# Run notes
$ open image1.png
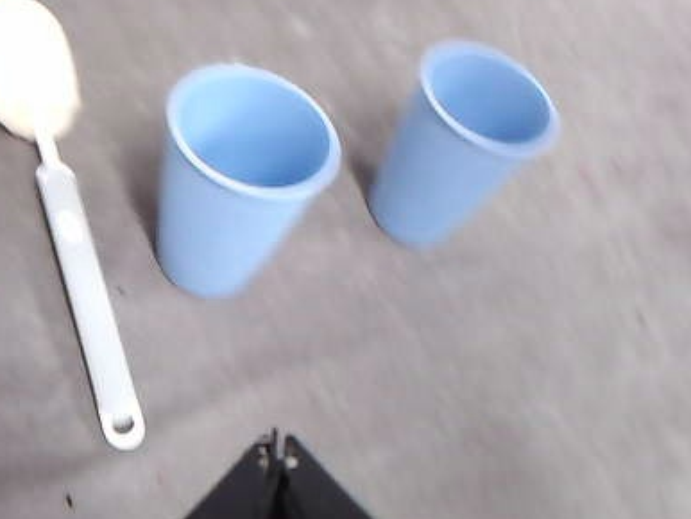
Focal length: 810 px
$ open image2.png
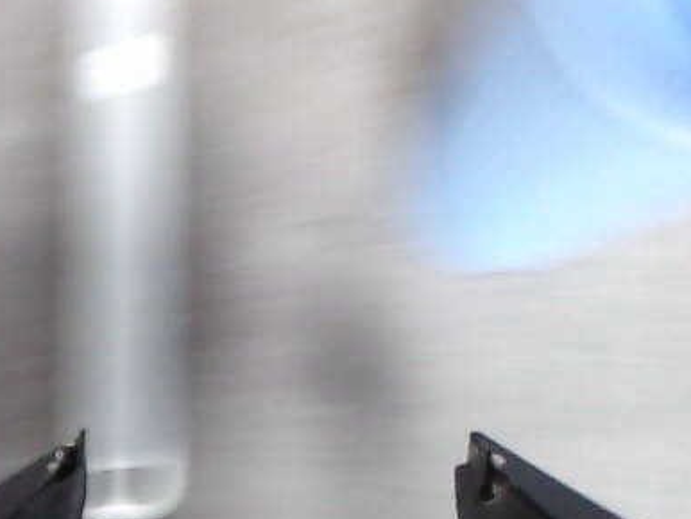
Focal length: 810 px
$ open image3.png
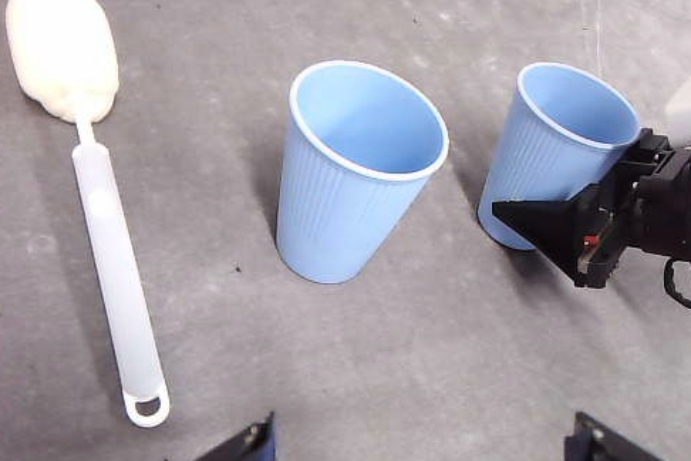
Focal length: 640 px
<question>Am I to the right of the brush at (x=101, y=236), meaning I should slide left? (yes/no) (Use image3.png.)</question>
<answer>yes</answer>
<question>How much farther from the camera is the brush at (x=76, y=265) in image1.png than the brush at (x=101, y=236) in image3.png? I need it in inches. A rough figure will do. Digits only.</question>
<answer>4</answer>
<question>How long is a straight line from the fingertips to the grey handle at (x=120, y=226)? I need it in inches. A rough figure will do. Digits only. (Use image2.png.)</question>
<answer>5</answer>
